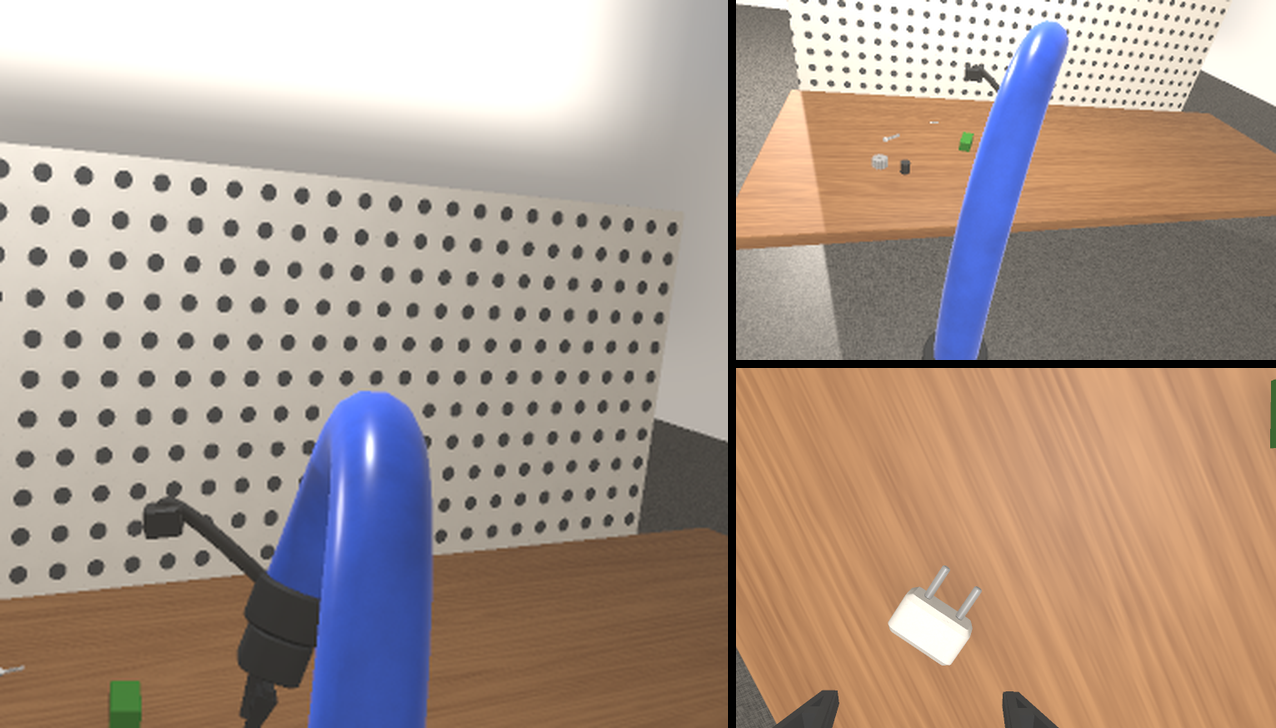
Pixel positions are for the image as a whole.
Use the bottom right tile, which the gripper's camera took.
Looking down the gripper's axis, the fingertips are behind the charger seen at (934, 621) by 6.4 centimeters.
